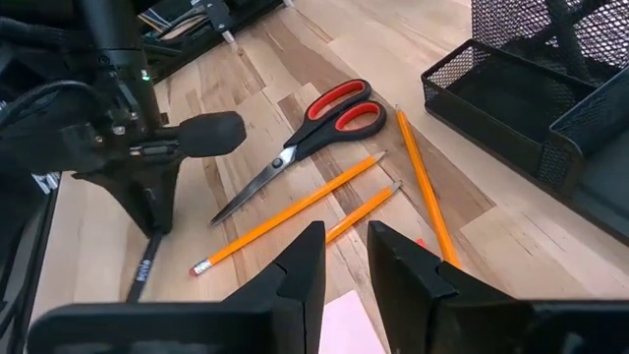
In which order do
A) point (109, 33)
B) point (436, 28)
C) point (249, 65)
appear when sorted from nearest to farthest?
1. point (109, 33)
2. point (436, 28)
3. point (249, 65)

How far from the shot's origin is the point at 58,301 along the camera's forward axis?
0.31 meters

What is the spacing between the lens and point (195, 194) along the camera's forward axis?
322 millimetres

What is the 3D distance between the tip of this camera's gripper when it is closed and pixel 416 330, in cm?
4.5

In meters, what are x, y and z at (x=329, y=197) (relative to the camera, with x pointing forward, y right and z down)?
(0.260, 0.008, 0.016)

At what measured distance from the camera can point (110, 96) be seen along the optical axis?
20.5 cm

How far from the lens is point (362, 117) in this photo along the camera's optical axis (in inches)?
11.64

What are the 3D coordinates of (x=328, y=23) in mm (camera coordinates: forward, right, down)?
(416, 11, -201)

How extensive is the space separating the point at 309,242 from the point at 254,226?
194 mm

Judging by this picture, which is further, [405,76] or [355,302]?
[405,76]

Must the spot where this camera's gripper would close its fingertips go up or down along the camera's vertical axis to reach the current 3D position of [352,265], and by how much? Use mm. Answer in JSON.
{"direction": "down", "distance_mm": 43}

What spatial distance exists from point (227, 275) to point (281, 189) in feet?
0.28

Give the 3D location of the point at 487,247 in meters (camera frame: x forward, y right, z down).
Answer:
(0.195, 0.103, 0.043)

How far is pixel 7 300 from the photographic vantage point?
33.0 cm

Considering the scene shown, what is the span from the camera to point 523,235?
7.53 inches

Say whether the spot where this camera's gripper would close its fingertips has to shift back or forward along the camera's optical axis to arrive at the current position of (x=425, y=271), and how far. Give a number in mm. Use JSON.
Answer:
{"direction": "back", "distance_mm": 40}

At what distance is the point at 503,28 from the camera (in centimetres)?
22.2

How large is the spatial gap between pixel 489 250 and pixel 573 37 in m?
0.14

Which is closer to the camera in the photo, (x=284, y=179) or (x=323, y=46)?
(x=284, y=179)

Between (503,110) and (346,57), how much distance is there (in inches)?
7.22

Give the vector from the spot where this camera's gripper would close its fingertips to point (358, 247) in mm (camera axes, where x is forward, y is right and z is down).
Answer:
(117, 16, 31)

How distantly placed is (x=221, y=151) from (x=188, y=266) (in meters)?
0.11

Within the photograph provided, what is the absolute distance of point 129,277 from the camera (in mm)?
291

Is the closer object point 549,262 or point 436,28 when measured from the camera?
point 549,262

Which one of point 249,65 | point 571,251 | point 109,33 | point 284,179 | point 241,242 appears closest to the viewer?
point 571,251

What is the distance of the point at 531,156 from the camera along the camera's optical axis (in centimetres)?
19.1

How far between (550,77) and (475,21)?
7.0 centimetres
